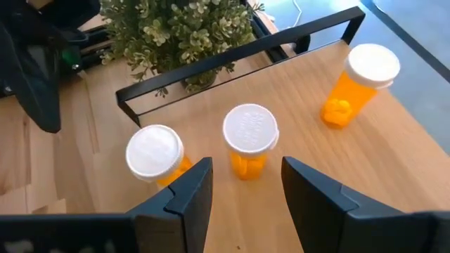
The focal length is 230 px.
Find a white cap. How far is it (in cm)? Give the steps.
Position in the image: (155, 150)
Edges: (128, 165), (180, 139)
Size in pixels = √((180 - 128)² + (165 - 139)²) = 58 px
Actual size ≈ 2.6 cm
Depth = focal length × actual size / size in pixels = 230 × 2.6 / 58 = 10.3 cm
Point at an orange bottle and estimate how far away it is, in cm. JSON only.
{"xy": [369, 74], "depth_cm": 11.8}
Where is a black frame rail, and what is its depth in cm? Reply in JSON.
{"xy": [288, 36], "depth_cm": 17.1}
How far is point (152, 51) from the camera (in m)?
0.23
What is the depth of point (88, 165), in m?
0.33
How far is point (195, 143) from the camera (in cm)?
17.3
